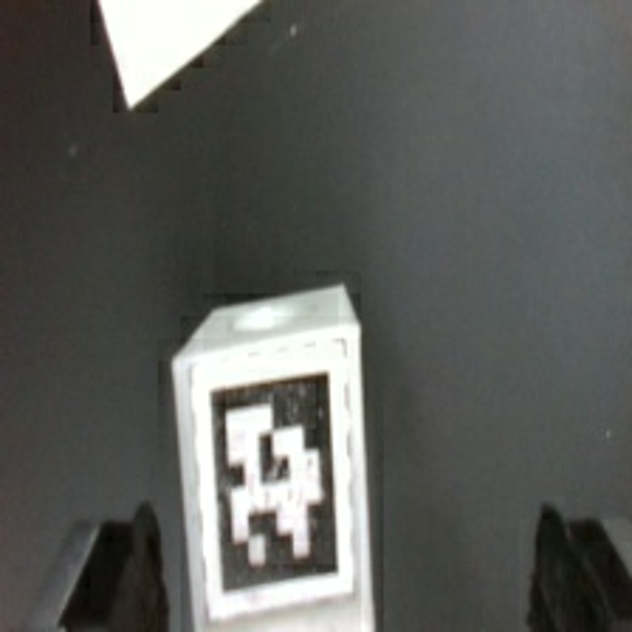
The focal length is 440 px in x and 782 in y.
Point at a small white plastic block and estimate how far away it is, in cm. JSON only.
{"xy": [272, 421], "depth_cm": 7.3}
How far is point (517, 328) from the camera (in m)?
0.103
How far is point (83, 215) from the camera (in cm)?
9.8
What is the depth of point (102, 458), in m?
0.103
